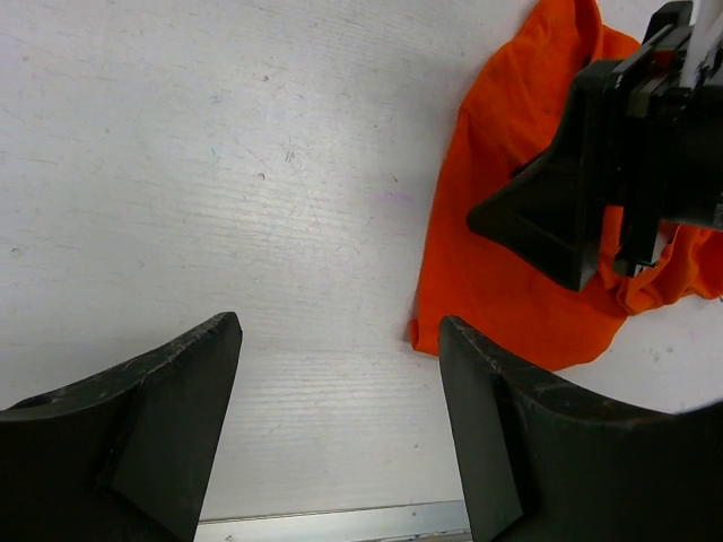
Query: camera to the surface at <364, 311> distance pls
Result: 26.5 centimetres
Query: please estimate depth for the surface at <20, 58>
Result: 21.0 centimetres
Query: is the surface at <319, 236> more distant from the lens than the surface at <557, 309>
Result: no
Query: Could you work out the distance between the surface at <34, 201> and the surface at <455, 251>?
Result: 23.0 centimetres
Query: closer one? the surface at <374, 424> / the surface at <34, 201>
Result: the surface at <34, 201>
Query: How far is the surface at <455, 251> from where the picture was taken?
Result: 28.2 centimetres
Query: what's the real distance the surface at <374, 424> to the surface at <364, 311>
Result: 6.8 centimetres
